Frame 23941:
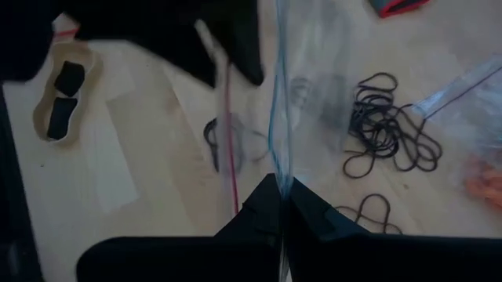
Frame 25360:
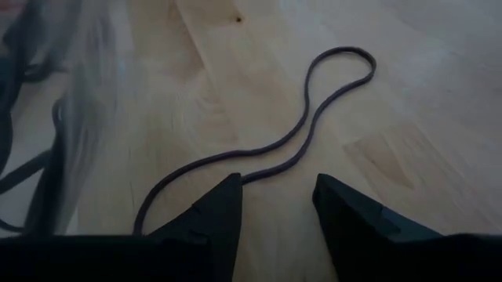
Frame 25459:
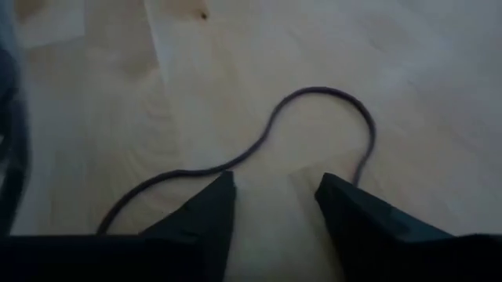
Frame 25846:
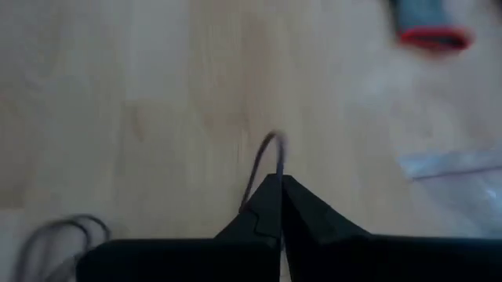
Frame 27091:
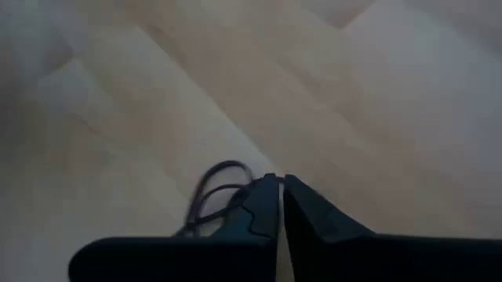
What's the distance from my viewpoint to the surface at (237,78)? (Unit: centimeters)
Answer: 14.7cm
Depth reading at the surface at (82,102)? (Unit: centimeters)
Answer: 15.2cm
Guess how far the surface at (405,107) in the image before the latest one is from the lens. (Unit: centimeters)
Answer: 24.0cm
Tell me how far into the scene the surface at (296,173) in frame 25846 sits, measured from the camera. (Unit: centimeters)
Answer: 18.6cm
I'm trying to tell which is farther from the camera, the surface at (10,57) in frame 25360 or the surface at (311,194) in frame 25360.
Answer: The surface at (10,57) in frame 25360
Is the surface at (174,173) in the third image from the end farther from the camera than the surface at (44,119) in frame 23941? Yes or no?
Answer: No
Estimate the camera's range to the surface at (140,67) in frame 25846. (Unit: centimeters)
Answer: 18.1cm
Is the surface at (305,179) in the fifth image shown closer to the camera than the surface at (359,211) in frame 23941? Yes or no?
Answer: Yes
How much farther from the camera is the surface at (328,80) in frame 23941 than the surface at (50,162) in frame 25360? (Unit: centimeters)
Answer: 19.4cm
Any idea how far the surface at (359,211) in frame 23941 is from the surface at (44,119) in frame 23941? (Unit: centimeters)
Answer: 38.8cm
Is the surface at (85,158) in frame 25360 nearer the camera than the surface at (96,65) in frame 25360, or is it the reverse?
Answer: The surface at (85,158) in frame 25360
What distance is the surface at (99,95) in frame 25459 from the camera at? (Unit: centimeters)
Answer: 11.8cm
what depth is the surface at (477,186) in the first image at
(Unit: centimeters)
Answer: 27.2cm
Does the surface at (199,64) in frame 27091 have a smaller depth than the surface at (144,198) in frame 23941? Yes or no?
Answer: Yes
